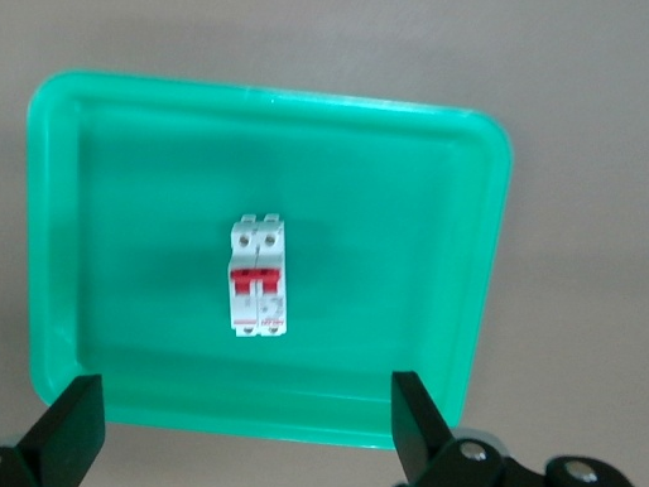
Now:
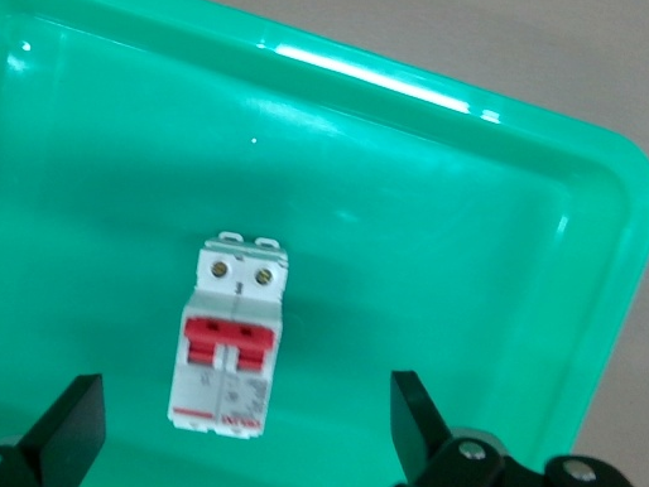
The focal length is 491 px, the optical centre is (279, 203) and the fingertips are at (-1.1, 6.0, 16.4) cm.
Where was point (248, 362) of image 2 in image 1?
[269, 289]
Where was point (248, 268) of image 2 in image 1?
[260, 237]
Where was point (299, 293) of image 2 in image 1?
[296, 244]
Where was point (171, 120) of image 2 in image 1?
[197, 153]
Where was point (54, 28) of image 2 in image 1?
[115, 110]
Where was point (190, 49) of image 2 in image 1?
[201, 109]
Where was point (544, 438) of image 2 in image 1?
[464, 307]
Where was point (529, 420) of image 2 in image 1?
[455, 298]
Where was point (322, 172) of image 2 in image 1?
[298, 166]
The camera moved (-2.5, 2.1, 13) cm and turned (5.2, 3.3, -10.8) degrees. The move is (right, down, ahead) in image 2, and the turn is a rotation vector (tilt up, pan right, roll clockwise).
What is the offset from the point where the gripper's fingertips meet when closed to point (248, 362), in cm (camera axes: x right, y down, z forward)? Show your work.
Same point in image 1: (269, 289)
Lens distortion: small, but the parallax is too slight for a reliable depth
Depth by eye ≈ 17.5 cm
Right of the camera = (x - centre x) · depth / focal length = (248 - 279) · 17.5 / 491 = -1.1 cm
Down from the camera = (y - centre y) · depth / focal length = (362 - 203) · 17.5 / 491 = 5.7 cm
Offset = (right, down, depth) - fingertips = (-1.1, 5.7, 17.5) - (-1.1, 6.0, 16.4) = (0.0, -0.3, 1.1) cm
Would the fingertips close on that exact spot? maybe
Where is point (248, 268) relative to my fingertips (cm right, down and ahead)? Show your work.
Same point in image 1: (260, 237)
Lens distortion: small, but the parallax is too slight for a reliable depth
Depth by eye ≈ 19.6 cm
Right of the camera = (x - centre x) · depth / focal length = (248 - 279) · 19.6 / 491 = -1.2 cm
Down from the camera = (y - centre y) · depth / focal length = (268 - 203) · 19.6 / 491 = 2.6 cm
Offset = (right, down, depth) - fingertips = (-1.2, 2.6, 19.6) - (-1.1, 6.0, 16.4) = (-0.1, -3.4, 3.2) cm
Would the fingertips close on that exact spot? no
